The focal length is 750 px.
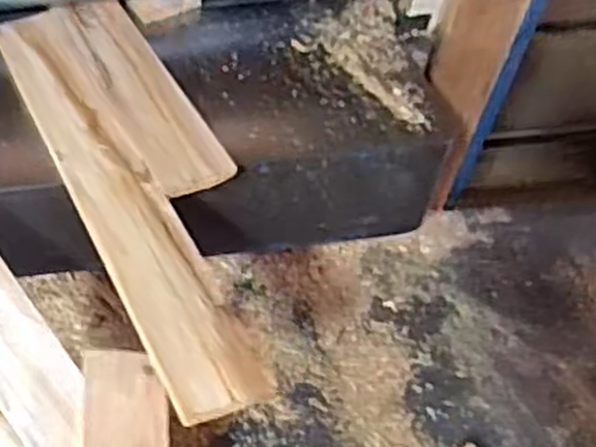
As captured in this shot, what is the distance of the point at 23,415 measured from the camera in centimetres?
53.0

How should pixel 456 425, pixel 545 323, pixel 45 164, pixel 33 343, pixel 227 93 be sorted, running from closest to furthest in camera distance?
pixel 33 343, pixel 45 164, pixel 227 93, pixel 456 425, pixel 545 323

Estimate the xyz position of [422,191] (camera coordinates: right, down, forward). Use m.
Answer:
(0.108, -0.027, 0.757)

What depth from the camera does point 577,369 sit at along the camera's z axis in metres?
0.897

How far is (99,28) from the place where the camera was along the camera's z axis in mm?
750

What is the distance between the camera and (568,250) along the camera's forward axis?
1010 mm

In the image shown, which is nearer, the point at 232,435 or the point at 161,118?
the point at 161,118

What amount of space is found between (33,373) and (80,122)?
0.754 feet

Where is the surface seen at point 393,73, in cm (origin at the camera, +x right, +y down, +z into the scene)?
(8.1, -13.9, 76.9)

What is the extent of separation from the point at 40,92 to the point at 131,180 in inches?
5.66

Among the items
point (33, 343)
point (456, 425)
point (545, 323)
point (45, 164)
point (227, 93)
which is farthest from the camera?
point (545, 323)

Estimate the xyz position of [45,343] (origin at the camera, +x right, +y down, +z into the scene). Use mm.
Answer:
(-198, 93, 560)

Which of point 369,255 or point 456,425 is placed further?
point 369,255

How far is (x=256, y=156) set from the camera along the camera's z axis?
67.0 cm

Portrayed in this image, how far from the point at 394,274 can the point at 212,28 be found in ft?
1.186

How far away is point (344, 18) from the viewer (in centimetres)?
82.9

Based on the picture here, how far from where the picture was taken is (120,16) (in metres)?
0.769

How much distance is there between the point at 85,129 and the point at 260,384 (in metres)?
0.287

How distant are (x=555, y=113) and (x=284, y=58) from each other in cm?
154.0

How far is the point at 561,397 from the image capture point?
86.2cm

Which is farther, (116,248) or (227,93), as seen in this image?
(227,93)

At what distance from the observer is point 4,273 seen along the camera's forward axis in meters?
0.555

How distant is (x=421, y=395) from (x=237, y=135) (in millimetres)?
352
